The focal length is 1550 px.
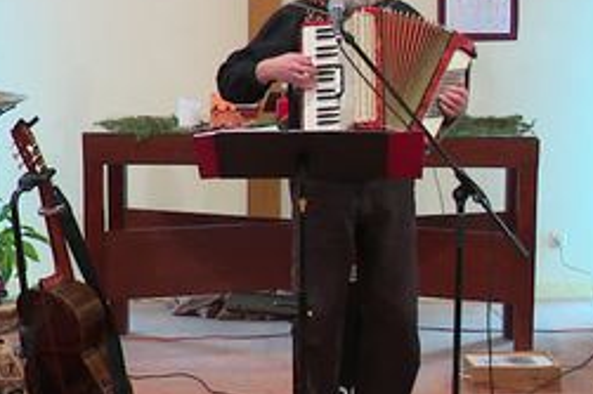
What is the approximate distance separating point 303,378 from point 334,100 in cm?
79

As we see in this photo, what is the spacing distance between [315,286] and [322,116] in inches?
25.1

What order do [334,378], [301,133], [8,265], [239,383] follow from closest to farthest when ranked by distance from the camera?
[301,133]
[334,378]
[239,383]
[8,265]

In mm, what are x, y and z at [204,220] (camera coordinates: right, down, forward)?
(-420, 108, 7102)

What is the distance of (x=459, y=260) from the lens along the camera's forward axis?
13.3 feet

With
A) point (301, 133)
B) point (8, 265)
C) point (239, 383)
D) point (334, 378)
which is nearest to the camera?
point (301, 133)

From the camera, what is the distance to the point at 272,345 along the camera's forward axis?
6534mm

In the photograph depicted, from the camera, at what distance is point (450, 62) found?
4299 mm

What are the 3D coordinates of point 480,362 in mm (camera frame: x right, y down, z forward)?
(692, 621, 5801)

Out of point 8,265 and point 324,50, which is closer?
point 324,50

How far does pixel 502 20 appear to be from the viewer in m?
7.57

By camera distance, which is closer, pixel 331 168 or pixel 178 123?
pixel 331 168

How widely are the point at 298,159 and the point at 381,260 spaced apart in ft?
2.58

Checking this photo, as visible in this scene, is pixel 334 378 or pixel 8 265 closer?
pixel 334 378

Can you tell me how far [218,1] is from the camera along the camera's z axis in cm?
754

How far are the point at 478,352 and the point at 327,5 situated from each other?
236 cm

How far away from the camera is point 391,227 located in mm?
4594

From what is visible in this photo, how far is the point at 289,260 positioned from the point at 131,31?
1.70 meters

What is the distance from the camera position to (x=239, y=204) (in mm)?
7719

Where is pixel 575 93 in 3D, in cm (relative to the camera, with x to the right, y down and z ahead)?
(138, -51, 763)

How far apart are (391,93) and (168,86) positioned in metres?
3.61

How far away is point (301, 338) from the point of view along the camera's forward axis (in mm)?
4179

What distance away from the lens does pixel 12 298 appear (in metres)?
7.23
